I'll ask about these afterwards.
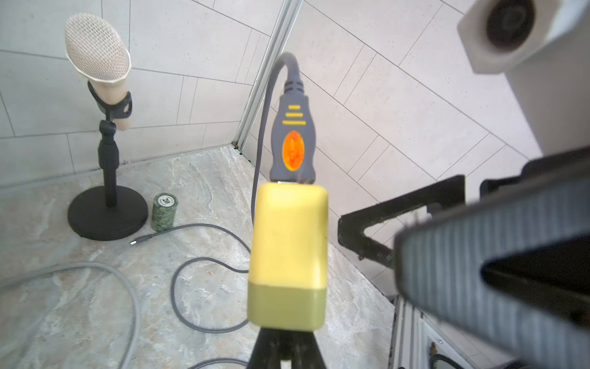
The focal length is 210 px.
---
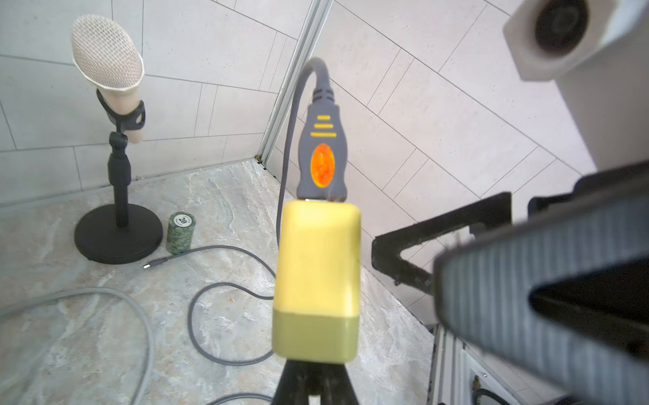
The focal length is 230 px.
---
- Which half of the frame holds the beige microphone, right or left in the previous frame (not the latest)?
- left
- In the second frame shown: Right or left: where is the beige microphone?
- left
